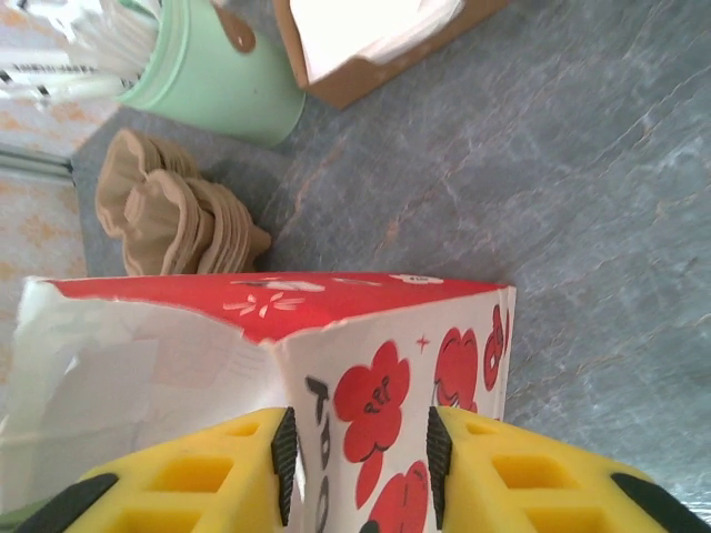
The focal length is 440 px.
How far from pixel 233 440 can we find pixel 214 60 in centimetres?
35.0

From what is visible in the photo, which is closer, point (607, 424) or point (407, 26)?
point (607, 424)

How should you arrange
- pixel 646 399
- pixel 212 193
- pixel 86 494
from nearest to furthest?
pixel 86 494 → pixel 646 399 → pixel 212 193

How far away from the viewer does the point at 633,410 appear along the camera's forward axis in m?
0.274

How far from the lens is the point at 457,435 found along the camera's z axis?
75 mm

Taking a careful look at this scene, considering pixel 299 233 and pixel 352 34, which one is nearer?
pixel 352 34

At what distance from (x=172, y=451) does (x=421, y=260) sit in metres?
0.303

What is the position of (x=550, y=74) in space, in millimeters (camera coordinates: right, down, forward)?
(136, -134, 308)

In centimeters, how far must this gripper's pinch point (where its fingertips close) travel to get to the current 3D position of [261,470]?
3.1

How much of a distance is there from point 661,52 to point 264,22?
381 millimetres

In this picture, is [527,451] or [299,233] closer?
[527,451]

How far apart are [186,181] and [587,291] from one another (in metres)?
0.346

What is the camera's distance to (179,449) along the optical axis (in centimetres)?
7.1

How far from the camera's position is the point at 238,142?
49.3 centimetres

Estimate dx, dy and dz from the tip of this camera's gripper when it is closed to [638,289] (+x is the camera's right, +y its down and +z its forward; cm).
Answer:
(17.7, -1.8, 18.2)

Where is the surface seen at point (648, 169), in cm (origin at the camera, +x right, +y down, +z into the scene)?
(18.3, -6.0, 27.4)

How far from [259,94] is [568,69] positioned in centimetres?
25.6

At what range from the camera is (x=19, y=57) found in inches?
10.46

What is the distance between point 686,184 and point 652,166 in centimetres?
2.2

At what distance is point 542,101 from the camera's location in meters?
0.311

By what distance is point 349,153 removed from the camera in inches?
15.95

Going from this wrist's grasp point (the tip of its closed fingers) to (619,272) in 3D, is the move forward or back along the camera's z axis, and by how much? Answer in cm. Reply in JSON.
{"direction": "forward", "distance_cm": 18.8}

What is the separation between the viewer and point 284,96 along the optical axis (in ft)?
1.360

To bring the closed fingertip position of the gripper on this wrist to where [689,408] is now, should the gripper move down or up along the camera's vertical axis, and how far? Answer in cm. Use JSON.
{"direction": "down", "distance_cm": 5.2}

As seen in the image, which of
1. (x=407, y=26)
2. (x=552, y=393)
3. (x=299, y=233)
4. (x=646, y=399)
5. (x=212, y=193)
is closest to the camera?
(x=646, y=399)

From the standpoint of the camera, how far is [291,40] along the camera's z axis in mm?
375

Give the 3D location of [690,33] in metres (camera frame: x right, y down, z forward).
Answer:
(0.202, -0.140, 0.264)
